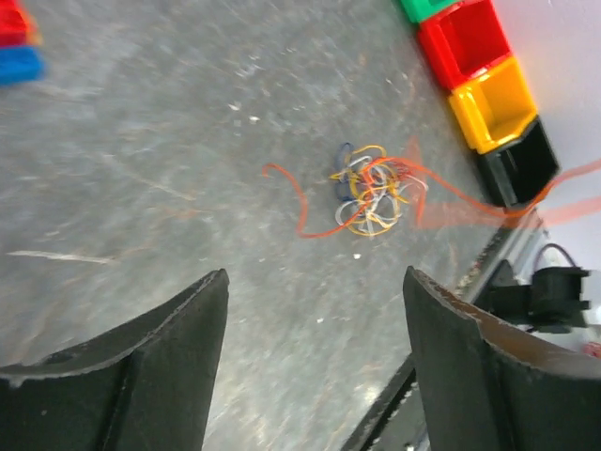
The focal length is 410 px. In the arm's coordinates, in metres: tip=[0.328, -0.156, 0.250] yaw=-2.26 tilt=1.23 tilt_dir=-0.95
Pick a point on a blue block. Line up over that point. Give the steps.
Blue block: pixel (11, 65)
Going straight down, the gripper lands at: (145, 313)
Offset right in the picture ≈ -0.118 m
Offset up in the picture ≈ 0.159 m
Picture right, in the arm's axes = (cos(yaw), sin(yaw)) = (cos(-2.26), sin(-2.26)) = (-0.636, -0.772)
Picture up, in the arm's axes = (-sin(yaw), cos(yaw)) = (0.772, -0.636)
Move = offset right × picture right + offset up × picture up = -0.118 × (-0.636, -0.772) + 0.159 × (0.772, -0.636) = (0.198, -0.010) m
Target = tip + move = (0.328, -0.156) + (0.198, -0.010) = (0.526, -0.166) m
Length of the move = √(0.198² + (-0.010)²) = 0.198 m
Already lined up (within 0.02 m)? 0.198 ≥ 0.02, so no
